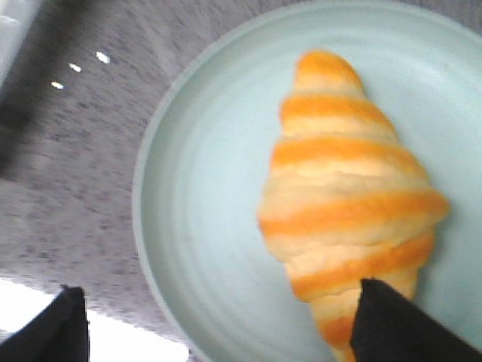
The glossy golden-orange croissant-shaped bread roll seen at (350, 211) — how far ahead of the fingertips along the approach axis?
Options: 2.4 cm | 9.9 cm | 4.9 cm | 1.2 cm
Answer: 9.9 cm
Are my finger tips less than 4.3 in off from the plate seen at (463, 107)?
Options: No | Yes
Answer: No
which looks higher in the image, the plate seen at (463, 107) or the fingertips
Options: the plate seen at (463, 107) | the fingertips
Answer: the plate seen at (463, 107)
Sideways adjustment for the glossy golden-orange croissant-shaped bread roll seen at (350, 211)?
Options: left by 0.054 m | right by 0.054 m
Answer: right by 0.054 m
